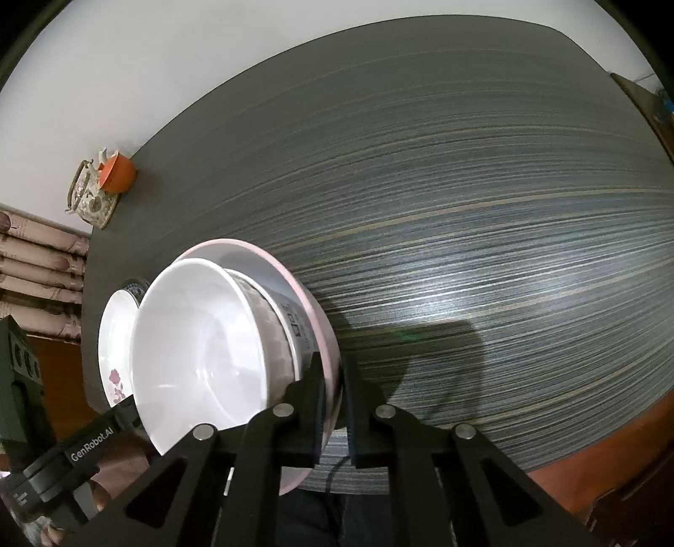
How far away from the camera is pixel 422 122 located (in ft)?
0.565

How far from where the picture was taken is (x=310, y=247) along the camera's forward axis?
18.4 centimetres

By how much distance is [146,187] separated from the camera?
0.302 meters

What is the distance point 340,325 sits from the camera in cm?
16.7

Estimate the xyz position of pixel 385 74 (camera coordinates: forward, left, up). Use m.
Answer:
(0.194, -0.054, 0.223)

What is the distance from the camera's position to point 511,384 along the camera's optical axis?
0.408 ft

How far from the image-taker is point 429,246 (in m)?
0.157

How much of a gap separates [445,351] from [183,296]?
157 mm

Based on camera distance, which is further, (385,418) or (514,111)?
(514,111)

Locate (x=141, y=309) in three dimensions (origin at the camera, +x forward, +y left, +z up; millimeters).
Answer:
(114, 107, -12)

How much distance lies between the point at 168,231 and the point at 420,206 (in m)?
0.267

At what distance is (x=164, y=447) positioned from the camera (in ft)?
0.304

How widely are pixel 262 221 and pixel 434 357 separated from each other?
0.546 ft

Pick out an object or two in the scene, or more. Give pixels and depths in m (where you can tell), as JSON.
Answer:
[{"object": "dark striped table", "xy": [464, 211], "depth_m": 0.152}, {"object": "white bowl", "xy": [202, 358], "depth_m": 0.141}, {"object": "orange cup", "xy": [120, 174]}]

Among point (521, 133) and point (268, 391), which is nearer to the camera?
point (268, 391)

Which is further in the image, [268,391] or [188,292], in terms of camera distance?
[188,292]

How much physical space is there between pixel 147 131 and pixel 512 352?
622 mm

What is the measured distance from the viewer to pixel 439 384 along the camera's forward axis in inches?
5.53
